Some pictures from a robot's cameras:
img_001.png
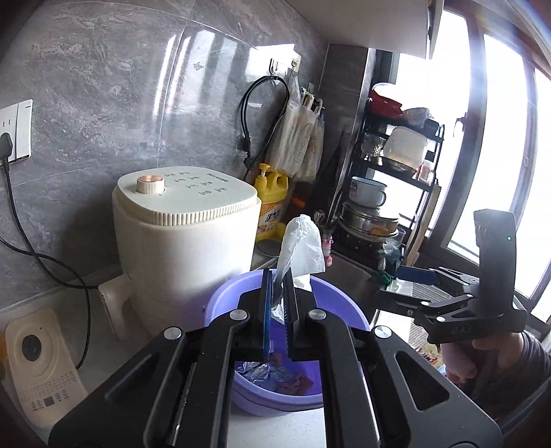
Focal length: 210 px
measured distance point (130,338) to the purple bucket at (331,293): 13.9 inches.
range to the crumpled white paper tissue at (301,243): 5.4 inches.
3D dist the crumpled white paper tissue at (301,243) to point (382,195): 25.4 inches.
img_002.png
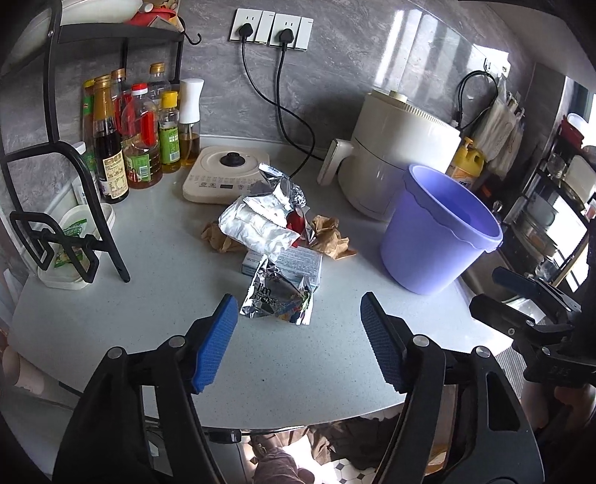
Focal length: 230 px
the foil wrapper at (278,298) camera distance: 10.5 inches.
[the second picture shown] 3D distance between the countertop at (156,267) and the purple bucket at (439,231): 15.4 inches.
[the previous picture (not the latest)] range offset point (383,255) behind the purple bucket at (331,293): 15.4 inches.
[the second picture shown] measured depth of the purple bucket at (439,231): 10.2 inches.
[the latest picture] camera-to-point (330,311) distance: 11.8 inches.
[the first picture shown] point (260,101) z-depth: 20.1 inches.
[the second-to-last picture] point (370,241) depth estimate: 26.2 inches.
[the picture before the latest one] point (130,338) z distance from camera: 10.6 inches.
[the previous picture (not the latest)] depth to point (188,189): 10.3 inches.
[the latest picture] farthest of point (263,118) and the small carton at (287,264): Point (263,118).
